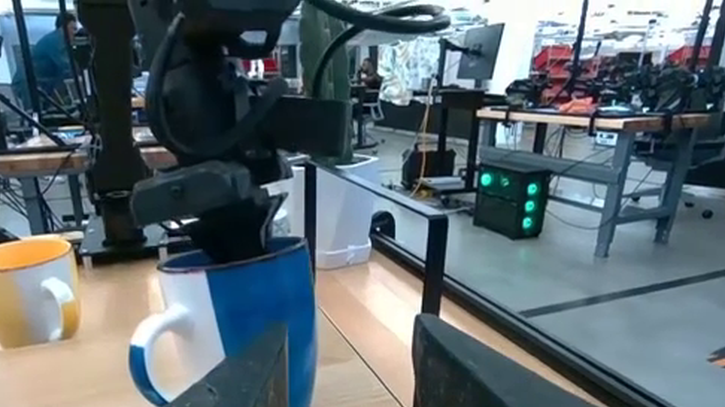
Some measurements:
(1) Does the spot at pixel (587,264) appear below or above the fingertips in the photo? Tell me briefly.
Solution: The spot at pixel (587,264) appears above the fingertips in the photo.
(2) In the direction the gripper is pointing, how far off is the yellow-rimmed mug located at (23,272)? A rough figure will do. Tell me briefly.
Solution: Estimated 300 mm.
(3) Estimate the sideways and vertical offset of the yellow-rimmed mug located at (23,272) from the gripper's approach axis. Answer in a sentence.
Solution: Go 258 mm to the left and 101 mm down.
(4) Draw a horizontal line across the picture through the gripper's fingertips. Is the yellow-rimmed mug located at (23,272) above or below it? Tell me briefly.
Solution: The yellow-rimmed mug located at (23,272) appears above the gripper's fingertips in the picture.
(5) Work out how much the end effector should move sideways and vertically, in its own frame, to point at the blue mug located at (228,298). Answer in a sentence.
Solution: Aligning the claw with the blue mug located at (228,298) in the gripper's own frame takes 48 mm to the left and 49 mm down.
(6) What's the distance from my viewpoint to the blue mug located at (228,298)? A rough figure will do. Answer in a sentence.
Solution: It's about 249 mm away.
